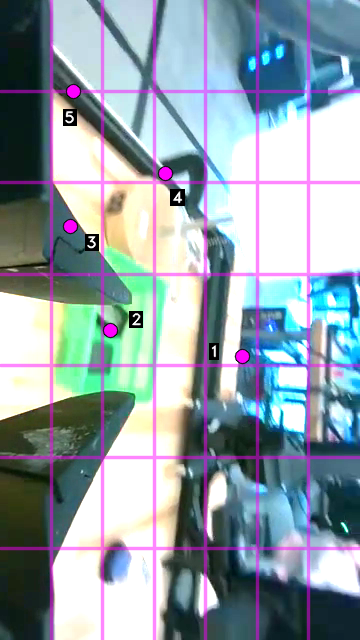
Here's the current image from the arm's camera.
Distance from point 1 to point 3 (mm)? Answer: 2531
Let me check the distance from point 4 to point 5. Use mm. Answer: 169
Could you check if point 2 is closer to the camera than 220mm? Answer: no
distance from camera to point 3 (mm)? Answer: 64
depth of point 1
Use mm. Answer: 2522
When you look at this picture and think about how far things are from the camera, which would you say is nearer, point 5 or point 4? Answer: point 5
